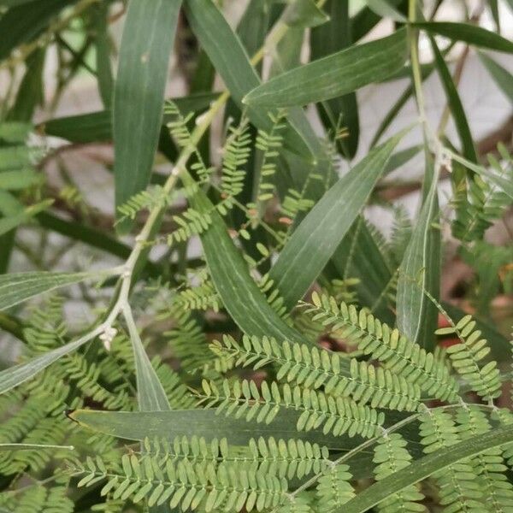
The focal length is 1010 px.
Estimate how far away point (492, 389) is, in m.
0.28
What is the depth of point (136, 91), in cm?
36.0
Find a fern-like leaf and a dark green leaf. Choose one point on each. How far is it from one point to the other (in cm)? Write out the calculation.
Fern-like leaf: pixel (292, 400), depth ≈ 28.2 cm
Dark green leaf: pixel (421, 275), depth ≈ 30.6 cm
Difference across the image ≈ 5.3 cm
Depth difference = 30.6 − 28.2 = 2.4 cm
Straight-line distance = √(difference across the image² + depth difference²) = √(5.3² + 2.4²) = 5.8 cm
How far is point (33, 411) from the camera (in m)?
0.33
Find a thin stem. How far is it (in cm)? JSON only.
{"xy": [377, 439], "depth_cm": 27.7}
